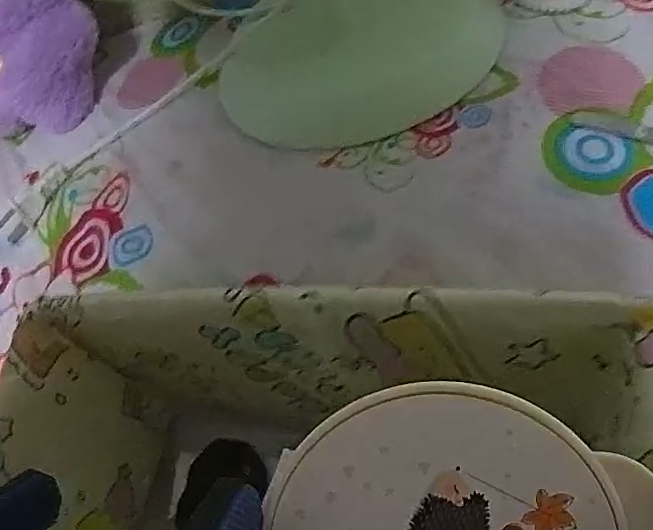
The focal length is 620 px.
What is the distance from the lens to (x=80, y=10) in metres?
0.383

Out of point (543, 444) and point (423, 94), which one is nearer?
point (543, 444)

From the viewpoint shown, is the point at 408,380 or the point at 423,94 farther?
the point at 423,94

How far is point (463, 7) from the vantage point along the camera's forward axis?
1.081 feet

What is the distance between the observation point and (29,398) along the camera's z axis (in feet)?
0.612

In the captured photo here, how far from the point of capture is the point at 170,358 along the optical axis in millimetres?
192

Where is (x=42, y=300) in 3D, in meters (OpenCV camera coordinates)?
(-0.095, 0.009, 0.190)

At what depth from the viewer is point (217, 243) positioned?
1.030 ft

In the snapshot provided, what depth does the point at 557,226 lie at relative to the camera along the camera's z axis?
257mm

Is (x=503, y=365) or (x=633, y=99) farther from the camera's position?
(x=633, y=99)

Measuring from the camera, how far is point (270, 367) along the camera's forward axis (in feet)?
0.600

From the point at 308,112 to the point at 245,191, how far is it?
54 millimetres

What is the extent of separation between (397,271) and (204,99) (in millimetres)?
193

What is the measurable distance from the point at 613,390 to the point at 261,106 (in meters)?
0.260

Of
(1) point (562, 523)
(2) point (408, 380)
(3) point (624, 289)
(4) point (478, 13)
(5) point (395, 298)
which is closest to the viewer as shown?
(1) point (562, 523)

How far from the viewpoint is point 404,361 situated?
0.541ft

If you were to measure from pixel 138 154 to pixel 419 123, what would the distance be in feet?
0.588

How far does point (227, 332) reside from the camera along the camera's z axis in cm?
17.3

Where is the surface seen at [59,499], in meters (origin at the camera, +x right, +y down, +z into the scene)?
(-0.089, 0.070, 0.174)

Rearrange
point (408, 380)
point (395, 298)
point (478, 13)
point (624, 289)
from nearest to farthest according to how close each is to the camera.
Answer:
point (395, 298), point (408, 380), point (624, 289), point (478, 13)

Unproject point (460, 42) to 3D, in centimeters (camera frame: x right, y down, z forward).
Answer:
(6.9, -12.5, 32.1)

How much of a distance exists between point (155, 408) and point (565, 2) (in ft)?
1.035

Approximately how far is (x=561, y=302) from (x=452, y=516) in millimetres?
59
